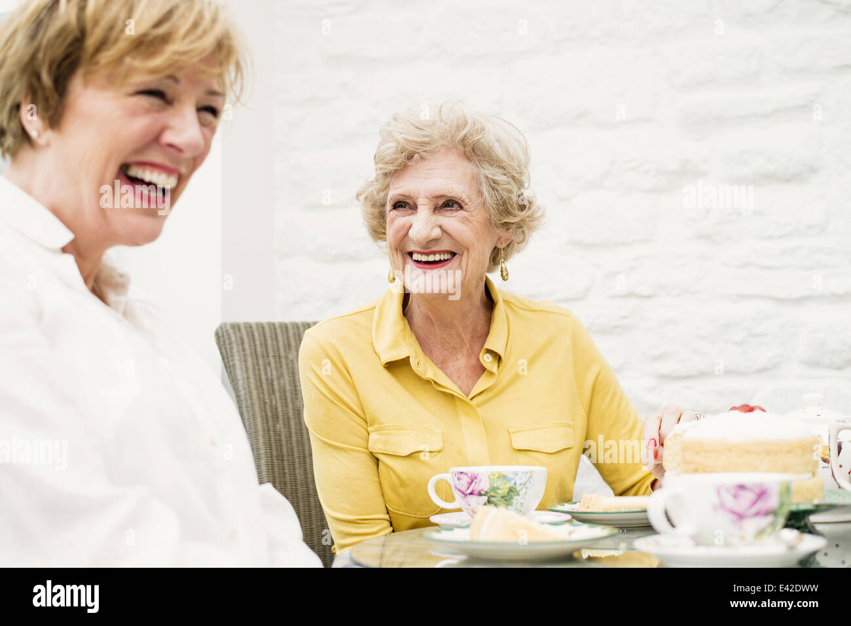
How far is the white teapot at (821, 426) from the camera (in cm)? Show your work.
Endpoints: (796, 409), (837, 488)
True span ≈ 12.3 cm
Span in pixels = sqrt((837 - 796)^2 + (488 - 409)^2) = 89 px
Focal length ≈ 860 px
Distance = focal length * true span / span in pixels = 860 * 12.3 / 89 = 118.9 cm
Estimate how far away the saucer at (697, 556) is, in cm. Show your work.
Endpoints: (634, 547), (824, 547)
True span ≈ 17.1 cm
Span in pixels = 824 - 634 = 190 px
Distance = focal length * true span / span in pixels = 860 * 17.1 / 190 = 77.4 cm
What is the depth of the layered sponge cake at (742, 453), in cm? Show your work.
Endpoints: (664, 443), (823, 480)
True span ≈ 18.1 cm
Span in pixels = sqrt((823 - 664)^2 + (480 - 443)^2) = 163 px
Distance = focal length * true span / span in pixels = 860 * 18.1 / 163 = 95.5 cm
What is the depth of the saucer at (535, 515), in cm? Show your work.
Endpoints: (429, 520), (571, 518)
True span ≈ 18.9 cm
Span in pixels = sqrt((571 - 429)^2 + (520 - 518)^2) = 142 px
Distance = focal length * true span / span in pixels = 860 * 18.9 / 142 = 114.5 cm
